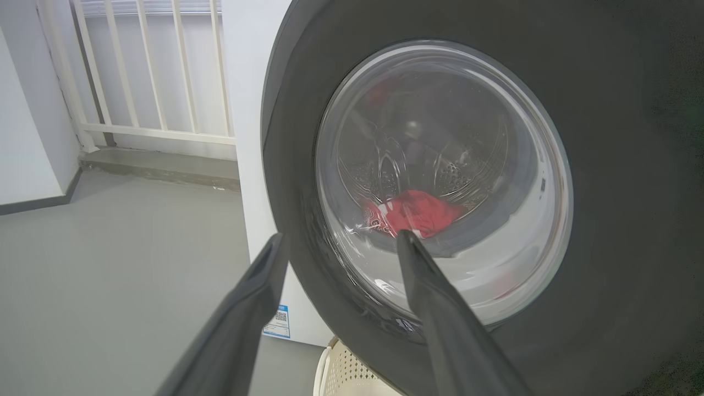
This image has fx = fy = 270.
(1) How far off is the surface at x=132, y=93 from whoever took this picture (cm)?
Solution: about 134.2 centimeters
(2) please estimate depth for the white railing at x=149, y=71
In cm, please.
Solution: about 127.0 centimeters
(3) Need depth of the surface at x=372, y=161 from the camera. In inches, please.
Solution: about 18.9 inches
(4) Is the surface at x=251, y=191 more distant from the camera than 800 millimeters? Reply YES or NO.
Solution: NO
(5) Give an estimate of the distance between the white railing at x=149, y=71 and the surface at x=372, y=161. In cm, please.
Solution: about 142.6 centimeters
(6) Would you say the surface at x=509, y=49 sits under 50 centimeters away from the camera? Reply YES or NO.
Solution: YES
